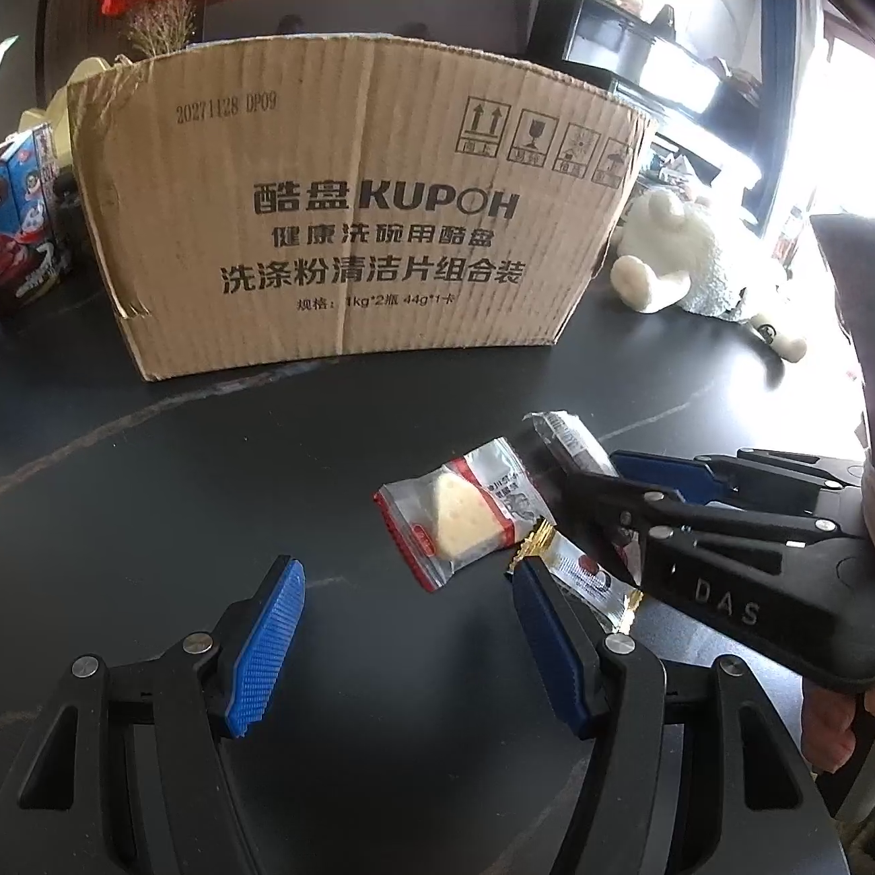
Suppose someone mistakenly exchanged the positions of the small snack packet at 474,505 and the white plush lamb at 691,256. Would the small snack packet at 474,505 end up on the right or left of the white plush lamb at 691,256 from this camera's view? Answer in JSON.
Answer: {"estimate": "right"}
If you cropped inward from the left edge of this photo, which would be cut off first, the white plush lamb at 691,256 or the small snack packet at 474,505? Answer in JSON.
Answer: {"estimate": "the small snack packet"}
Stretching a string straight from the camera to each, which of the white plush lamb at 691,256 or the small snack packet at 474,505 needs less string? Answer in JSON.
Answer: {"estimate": "the small snack packet"}
